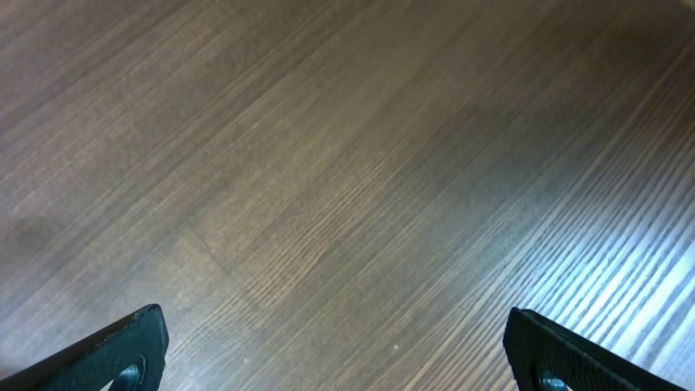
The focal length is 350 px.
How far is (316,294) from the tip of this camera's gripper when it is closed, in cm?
20.4

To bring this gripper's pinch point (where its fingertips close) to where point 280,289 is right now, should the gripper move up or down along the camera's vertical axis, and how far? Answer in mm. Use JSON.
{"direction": "down", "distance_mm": 44}

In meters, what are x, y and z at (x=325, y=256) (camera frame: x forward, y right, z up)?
(0.297, -0.016, -0.053)

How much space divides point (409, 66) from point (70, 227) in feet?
1.08

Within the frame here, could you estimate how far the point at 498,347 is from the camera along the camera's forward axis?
28.8 centimetres

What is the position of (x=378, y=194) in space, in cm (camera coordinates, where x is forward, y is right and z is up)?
(30.7, 3.0, -0.1)

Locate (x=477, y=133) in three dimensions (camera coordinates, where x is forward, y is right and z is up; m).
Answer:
(0.320, 0.121, 0.056)

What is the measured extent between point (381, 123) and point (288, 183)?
99 mm

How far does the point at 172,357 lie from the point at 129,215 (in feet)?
0.40

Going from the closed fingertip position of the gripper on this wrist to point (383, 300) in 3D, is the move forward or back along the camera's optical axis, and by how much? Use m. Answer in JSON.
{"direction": "forward", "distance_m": 0.197}

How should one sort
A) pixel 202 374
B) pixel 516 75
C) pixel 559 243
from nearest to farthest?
pixel 202 374
pixel 559 243
pixel 516 75

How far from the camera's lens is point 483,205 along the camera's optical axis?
0.31m

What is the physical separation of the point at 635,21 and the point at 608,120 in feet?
0.36

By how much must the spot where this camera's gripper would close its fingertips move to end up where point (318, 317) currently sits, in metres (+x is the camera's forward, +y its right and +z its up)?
(0.193, -0.021, -0.066)

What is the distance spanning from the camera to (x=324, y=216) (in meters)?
0.30

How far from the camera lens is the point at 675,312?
298mm

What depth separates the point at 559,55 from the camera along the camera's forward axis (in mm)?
336

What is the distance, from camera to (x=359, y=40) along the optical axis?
0.33 m

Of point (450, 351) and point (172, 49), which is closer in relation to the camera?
point (450, 351)

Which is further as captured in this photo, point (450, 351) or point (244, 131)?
point (244, 131)

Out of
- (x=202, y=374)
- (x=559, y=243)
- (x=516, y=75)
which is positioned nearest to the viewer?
(x=202, y=374)

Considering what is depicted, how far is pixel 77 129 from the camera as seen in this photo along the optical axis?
0.31 meters

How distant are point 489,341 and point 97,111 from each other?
39.4 cm

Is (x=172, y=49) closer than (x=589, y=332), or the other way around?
(x=589, y=332)

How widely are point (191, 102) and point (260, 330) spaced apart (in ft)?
0.68

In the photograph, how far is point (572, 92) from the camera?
33.0 cm

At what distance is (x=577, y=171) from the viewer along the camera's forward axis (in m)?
0.32
